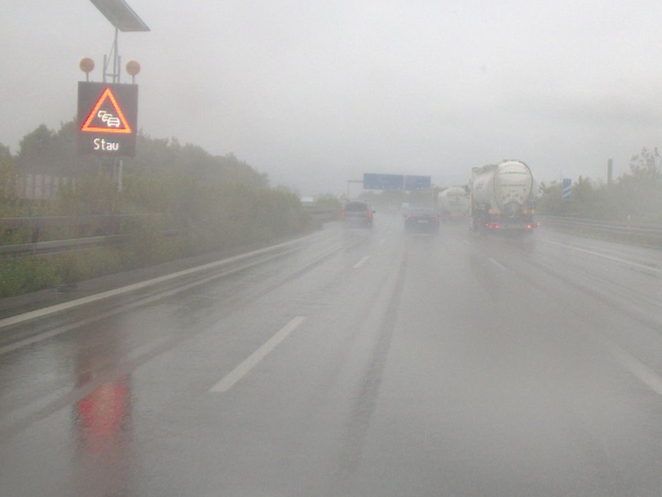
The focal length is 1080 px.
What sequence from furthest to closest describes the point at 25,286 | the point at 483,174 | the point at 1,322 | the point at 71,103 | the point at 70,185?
1. the point at 483,174
2. the point at 71,103
3. the point at 70,185
4. the point at 25,286
5. the point at 1,322

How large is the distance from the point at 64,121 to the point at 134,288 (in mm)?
8768

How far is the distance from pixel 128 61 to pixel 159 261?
191 inches

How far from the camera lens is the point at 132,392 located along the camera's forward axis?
2763 cm

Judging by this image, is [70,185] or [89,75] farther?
[89,75]

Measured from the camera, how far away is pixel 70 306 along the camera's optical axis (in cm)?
1659

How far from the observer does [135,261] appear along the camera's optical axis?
2400cm

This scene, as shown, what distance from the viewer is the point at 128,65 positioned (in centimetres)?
2719

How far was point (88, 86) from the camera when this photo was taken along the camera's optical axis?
1068 inches

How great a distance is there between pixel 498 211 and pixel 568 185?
1080 inches

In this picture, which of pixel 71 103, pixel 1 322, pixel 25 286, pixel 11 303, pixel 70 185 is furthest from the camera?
pixel 71 103

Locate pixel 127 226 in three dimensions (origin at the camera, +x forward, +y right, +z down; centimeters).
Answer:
(2492, -454, -49)

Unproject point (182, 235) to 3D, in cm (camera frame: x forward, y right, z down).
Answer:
(2939, -393, -36)

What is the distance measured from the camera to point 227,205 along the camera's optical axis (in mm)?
35308

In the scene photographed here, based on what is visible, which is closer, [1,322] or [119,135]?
[1,322]

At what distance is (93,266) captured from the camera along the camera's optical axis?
69.7 feet

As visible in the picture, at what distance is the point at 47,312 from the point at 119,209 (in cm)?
868

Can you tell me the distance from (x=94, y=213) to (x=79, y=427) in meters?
7.19

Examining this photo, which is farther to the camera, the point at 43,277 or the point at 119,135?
the point at 119,135

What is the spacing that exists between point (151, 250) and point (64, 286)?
235 inches

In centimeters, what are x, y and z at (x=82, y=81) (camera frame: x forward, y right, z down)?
(2702, -603, -388)

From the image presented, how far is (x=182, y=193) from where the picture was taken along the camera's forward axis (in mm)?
32442

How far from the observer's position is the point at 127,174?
27351mm
